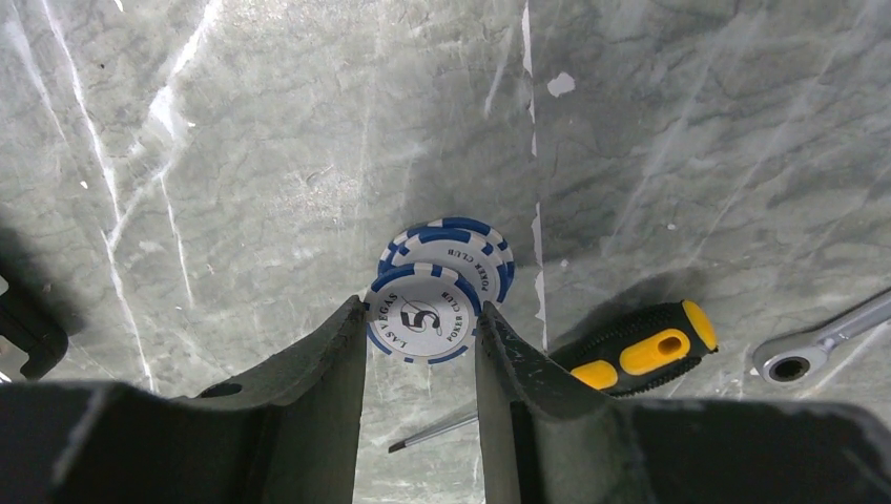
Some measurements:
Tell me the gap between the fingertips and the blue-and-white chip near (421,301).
Approximately 0.5 cm.
